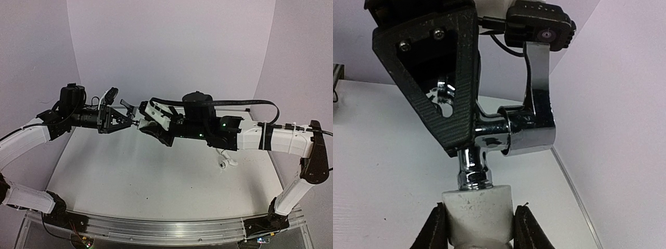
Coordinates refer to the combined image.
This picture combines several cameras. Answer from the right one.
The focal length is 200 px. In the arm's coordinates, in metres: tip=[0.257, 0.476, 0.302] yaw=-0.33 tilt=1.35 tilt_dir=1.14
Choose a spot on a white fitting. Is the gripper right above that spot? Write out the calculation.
White fitting: at (475, 214)
Where the gripper would land: (484, 216)
Offset right in the image ~ -0.009 m
Offset up in the image ~ -0.004 m
Image right, in the arm's axes = (cos(yaw), sin(yaw)) = (cos(-0.33), sin(-0.33)) = (0.946, -0.324)
Image up, in the arm's axes = (-sin(yaw), cos(yaw)) = (0.324, 0.946)
Move = offset right * image right + offset up * image up = -0.009 * (0.946, -0.324) + (-0.004) * (0.324, 0.946) = (-0.010, -0.001) m
Target = tip + move = (0.257, 0.476) + (-0.010, -0.001) = (0.247, 0.475) m
Distance to move = sqrt((-0.010)**2 + (-0.001)**2) = 0.010 m
Lined up (within 0.02 m)? 0.010 < 0.02, so yes
